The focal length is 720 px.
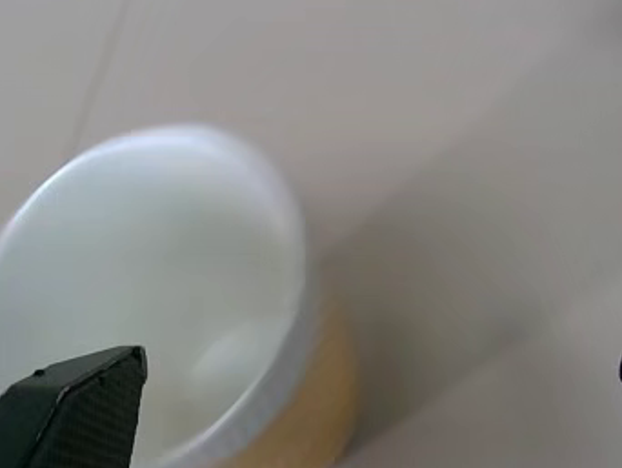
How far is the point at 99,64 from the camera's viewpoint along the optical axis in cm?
33.4

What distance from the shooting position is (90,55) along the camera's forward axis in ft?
1.110

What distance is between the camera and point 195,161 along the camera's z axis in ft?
0.552

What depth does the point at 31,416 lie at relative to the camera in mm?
70

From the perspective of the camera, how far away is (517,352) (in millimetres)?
212

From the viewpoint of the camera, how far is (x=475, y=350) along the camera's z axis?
0.217m

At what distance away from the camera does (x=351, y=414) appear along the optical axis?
0.212m

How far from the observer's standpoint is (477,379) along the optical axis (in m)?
0.212
